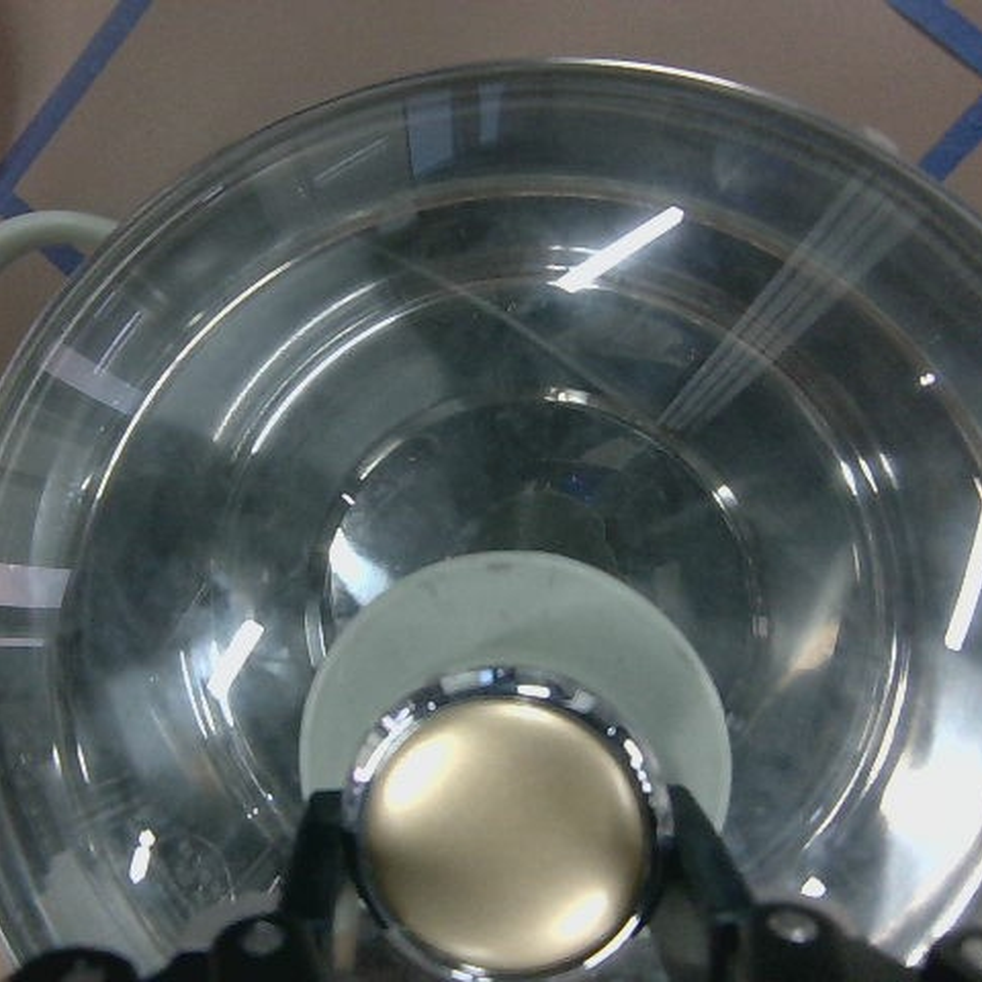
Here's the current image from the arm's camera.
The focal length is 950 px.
fingertips to the lid at (618, 318), forward component along the gripper's axis only, in cm? Round it. Digits only. Answer: 9
Which way, up or down in its own camera frame, should the end effector shift to point directly at the beige knob? Answer: up
Left or right of the claw is the lid at (618, 318)? Answer: right
In the picture from the camera on the wrist, what's the up/down difference between the lid at (618, 318) and the gripper's direction line, in cm? Round it. Digits only. Count down as positive. Answer: -9
